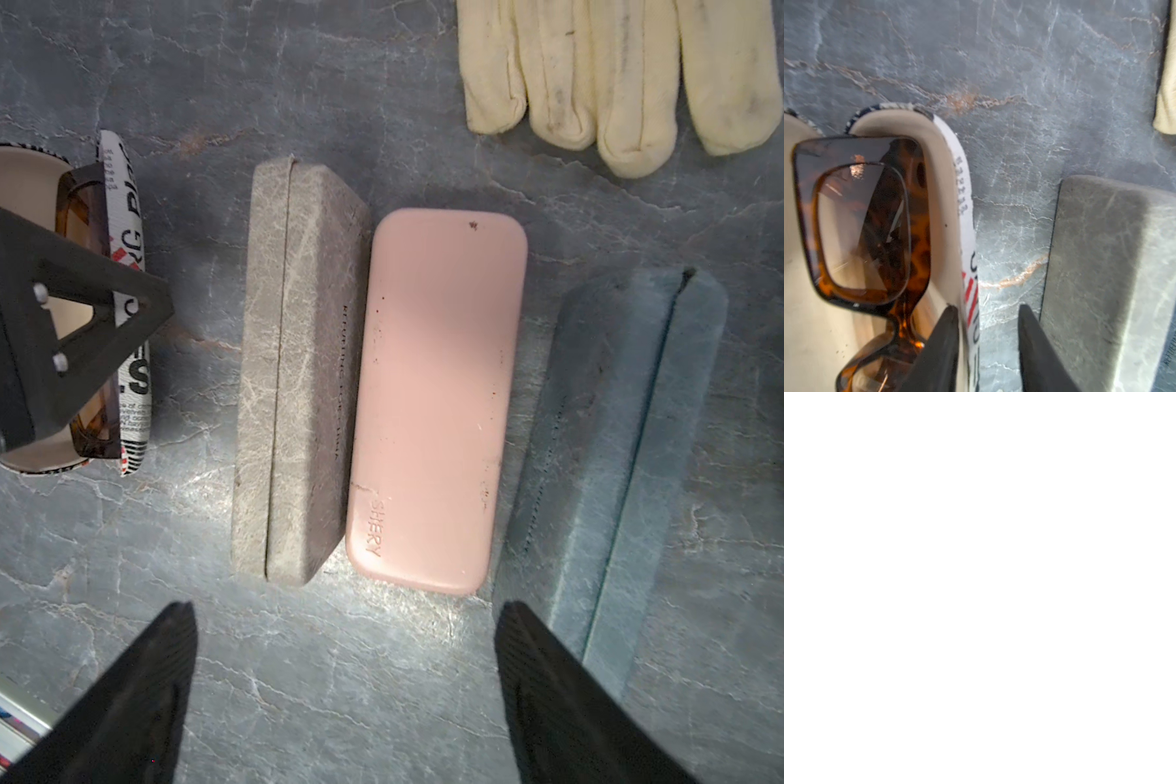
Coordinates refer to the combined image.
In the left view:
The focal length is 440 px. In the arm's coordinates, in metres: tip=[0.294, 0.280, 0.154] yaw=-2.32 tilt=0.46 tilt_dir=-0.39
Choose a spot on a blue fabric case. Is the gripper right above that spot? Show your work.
Blue fabric case: at (621, 442)
Going straight down, the gripper lands at: (383, 489)
Error right in the image ≈ 0.087 m
Error up in the image ≈ 0.029 m
Image right, in the arm's axes = (cos(yaw), sin(yaw)) = (cos(-2.32), sin(-2.32)) = (-0.681, -0.732)
Image up, in the arm's axes = (-sin(yaw), cos(yaw)) = (0.732, -0.681)
Move = error right · image right + error up · image up = 0.087 · (-0.681, -0.732) + 0.029 · (0.732, -0.681) = (-0.038, -0.083) m
Target = tip + move = (0.294, 0.280) + (-0.038, -0.083) = (0.256, 0.197) m
Distance to move = √((-0.038)² + (-0.083)²) = 0.091 m
Lined up (within 0.02 m)? 0.091 ≥ 0.02, so no
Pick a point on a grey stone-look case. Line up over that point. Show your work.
Grey stone-look case: at (294, 374)
Going straight down, the gripper lands at: (383, 489)
Error right in the image ≈ -0.033 m
Error up in the image ≈ 0.050 m
Image right, in the arm's axes = (cos(yaw), sin(yaw)) = (cos(-2.32), sin(-2.32)) = (-0.681, -0.732)
Image up, in the arm's axes = (-sin(yaw), cos(yaw)) = (0.732, -0.681)
Move = error right · image right + error up · image up = -0.033 · (-0.681, -0.732) + 0.050 · (0.732, -0.681) = (0.059, -0.010) m
Target = tip + move = (0.294, 0.280) + (0.059, -0.010) = (0.353, 0.270) m
Distance to move = √(0.059² + (-0.010)²) = 0.060 m
Lined up before the move (within 0.02 m)? 0.060 ≥ 0.02, so no
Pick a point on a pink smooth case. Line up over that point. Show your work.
Pink smooth case: at (433, 394)
Going straight down, the gripper lands at: (383, 489)
Error right in the image ≈ 0.022 m
Error up in the image ≈ 0.042 m
Image right, in the arm's axes = (cos(yaw), sin(yaw)) = (cos(-2.32), sin(-2.32)) = (-0.681, -0.732)
Image up, in the arm's axes = (-sin(yaw), cos(yaw)) = (0.732, -0.681)
Move = error right · image right + error up · image up = 0.022 · (-0.681, -0.732) + 0.042 · (0.732, -0.681) = (0.016, -0.045) m
Target = tip + move = (0.294, 0.280) + (0.016, -0.045) = (0.310, 0.235) m
Distance to move = √(0.016² + (-0.045)²) = 0.048 m
Lined up before the move (within 0.02 m)? 0.048 ≥ 0.02, so no
